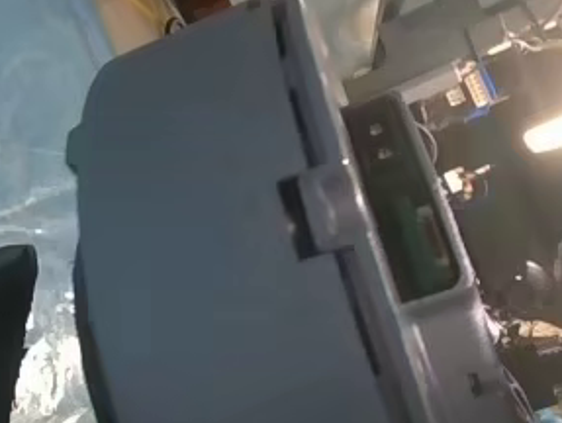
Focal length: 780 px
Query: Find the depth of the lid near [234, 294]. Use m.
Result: The camera is 0.079 meters from the lid near [234, 294].
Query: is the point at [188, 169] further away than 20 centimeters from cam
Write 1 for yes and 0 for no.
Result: 0
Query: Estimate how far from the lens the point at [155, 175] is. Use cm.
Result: Its depth is about 8.6 centimeters.
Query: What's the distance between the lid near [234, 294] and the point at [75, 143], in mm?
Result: Straight line: 30 millimeters.
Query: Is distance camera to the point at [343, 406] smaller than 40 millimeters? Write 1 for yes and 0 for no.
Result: 0
